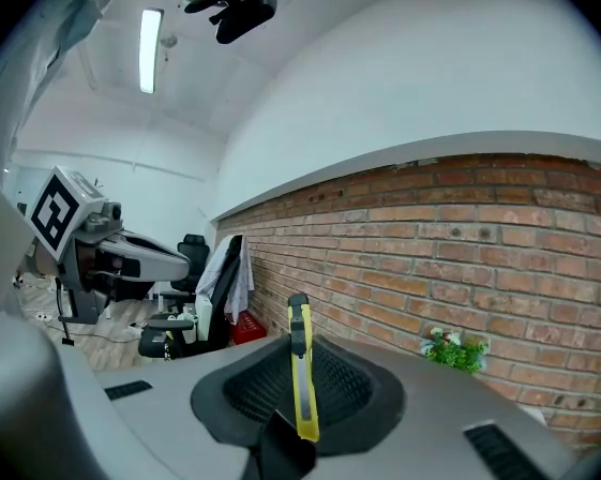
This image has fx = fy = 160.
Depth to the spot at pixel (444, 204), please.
about 40.8 cm
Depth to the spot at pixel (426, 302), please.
about 39.6 cm
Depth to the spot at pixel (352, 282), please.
about 60.7 cm
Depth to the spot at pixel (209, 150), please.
about 270.0 cm
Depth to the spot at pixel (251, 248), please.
about 138.1 cm
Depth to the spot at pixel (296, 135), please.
about 85.7 cm
